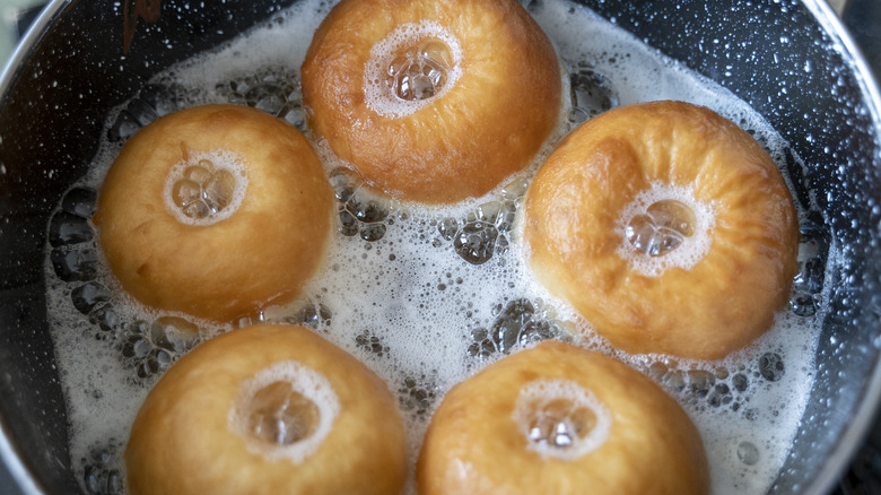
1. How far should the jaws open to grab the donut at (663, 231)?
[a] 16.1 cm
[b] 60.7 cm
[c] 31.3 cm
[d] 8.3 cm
d
